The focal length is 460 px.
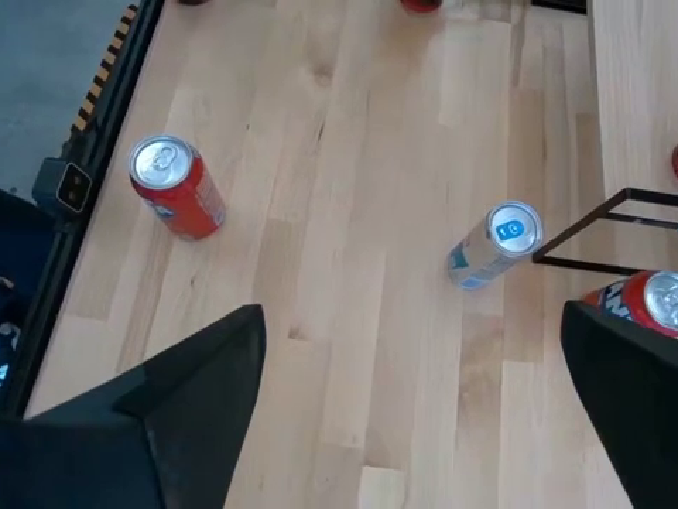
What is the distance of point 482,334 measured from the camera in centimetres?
50.1

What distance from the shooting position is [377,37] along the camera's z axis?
62.0 centimetres

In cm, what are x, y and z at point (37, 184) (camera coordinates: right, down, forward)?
(-29.6, -6.9, 47.0)

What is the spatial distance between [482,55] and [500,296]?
0.338 meters

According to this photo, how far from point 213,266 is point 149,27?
336 mm

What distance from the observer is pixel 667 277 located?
401 mm

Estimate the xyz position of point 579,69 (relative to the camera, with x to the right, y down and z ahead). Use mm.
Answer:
(339, -260, 621)

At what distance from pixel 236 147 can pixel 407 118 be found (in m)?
0.216

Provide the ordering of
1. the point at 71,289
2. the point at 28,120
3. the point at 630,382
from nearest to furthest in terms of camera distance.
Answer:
the point at 630,382 → the point at 71,289 → the point at 28,120

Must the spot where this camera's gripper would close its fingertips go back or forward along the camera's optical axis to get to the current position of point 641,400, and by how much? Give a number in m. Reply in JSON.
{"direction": "back", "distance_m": 0.032}

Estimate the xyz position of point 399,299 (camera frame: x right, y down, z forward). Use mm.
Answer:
(67, 49, 509)

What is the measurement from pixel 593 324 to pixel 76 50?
1870mm

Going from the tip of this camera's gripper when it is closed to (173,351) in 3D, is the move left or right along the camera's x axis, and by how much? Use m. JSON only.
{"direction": "left", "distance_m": 0.047}

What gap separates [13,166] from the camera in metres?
1.426

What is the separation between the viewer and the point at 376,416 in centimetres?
47.1

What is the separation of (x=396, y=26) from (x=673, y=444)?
2.154 feet

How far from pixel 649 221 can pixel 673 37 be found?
21.9 cm

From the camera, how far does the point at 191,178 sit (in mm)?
416

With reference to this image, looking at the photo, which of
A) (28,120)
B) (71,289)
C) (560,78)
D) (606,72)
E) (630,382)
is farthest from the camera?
(28,120)

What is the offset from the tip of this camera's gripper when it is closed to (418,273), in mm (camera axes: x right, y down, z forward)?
(73, 3, 411)

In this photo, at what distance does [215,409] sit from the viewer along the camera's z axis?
80 millimetres

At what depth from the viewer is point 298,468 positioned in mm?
453

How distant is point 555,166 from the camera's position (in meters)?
0.572

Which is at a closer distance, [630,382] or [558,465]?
[630,382]

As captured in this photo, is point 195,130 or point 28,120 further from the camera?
point 28,120

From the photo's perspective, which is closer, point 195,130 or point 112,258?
point 112,258

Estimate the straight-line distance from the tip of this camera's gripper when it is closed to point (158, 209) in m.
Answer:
0.378
